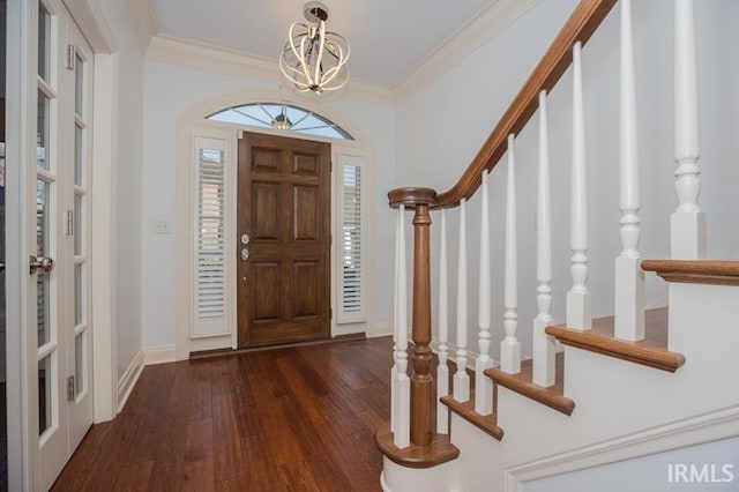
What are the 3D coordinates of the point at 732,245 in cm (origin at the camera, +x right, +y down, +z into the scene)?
(155, 0, 140)

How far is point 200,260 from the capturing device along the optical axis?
285cm

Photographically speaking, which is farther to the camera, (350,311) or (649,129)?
(350,311)

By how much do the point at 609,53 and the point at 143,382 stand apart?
351cm

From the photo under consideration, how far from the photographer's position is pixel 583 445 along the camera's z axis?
2.70 ft

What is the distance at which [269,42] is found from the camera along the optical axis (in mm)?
2766

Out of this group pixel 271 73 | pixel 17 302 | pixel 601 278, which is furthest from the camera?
pixel 271 73

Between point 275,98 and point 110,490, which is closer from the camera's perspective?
point 110,490

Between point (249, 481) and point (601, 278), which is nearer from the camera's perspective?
point (249, 481)

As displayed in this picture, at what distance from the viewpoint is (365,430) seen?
172cm

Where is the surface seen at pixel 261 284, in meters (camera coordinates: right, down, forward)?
(-1.01, 0.36, 3.07)

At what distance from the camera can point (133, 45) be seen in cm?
226

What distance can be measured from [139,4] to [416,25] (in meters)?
1.97

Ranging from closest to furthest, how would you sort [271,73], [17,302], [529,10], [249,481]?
1. [17,302]
2. [249,481]
3. [529,10]
4. [271,73]

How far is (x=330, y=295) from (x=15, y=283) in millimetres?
2416

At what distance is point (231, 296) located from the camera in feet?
9.66

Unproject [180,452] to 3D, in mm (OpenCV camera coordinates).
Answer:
(-881, 961, 1528)

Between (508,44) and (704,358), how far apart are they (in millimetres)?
2394

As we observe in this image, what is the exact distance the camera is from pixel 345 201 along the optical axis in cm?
341

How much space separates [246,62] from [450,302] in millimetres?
2808

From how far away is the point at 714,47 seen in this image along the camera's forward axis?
1422mm

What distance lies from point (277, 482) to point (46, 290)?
1.22 meters

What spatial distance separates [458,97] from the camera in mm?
2754
